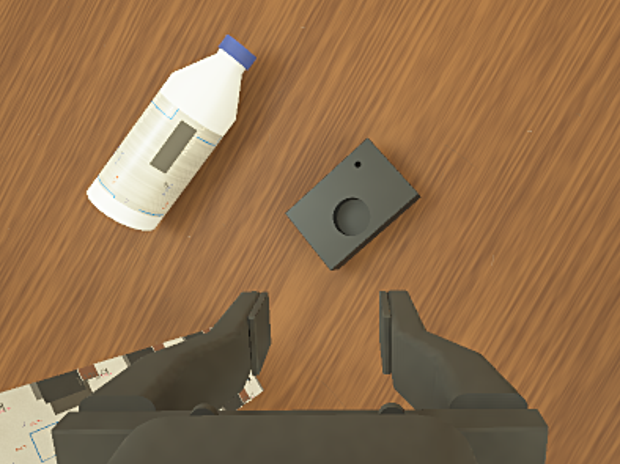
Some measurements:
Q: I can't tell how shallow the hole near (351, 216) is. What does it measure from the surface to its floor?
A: 0.011 m
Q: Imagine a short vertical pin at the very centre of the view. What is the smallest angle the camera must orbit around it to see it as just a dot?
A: 20°
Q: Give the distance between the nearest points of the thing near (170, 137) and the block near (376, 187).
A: 0.091 m
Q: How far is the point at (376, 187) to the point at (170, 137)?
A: 0.172 m
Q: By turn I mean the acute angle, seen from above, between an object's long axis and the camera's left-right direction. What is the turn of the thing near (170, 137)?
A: 50°
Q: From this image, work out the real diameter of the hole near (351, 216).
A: 0.030 m
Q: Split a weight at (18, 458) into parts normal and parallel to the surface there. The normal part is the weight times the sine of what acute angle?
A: 0°
